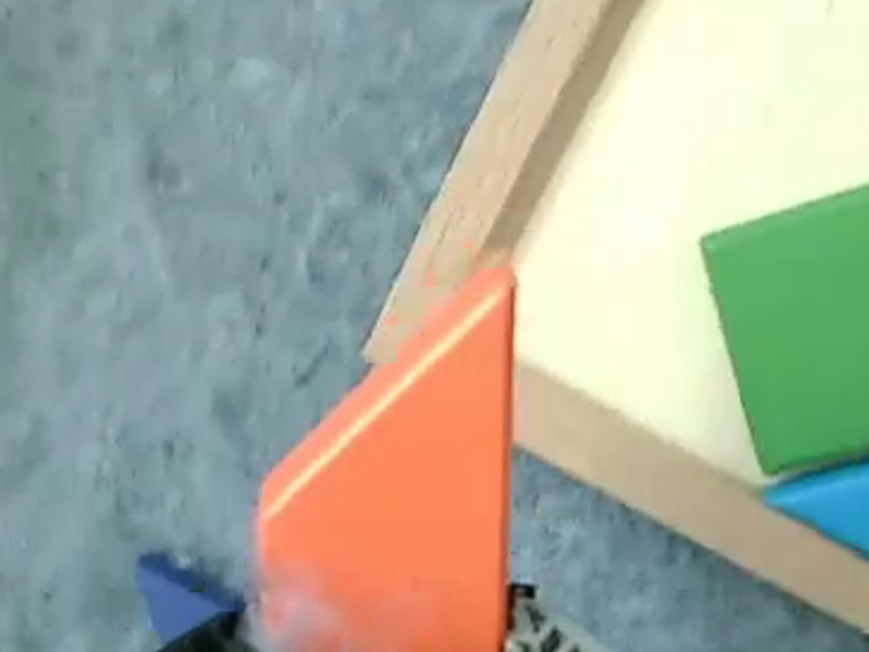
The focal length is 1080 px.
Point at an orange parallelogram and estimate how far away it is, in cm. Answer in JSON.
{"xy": [383, 517], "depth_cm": 11.2}
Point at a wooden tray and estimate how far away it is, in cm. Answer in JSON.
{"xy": [705, 75], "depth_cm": 15.1}
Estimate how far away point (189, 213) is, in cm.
17.8
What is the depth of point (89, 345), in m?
0.19
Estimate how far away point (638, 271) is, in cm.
15.9
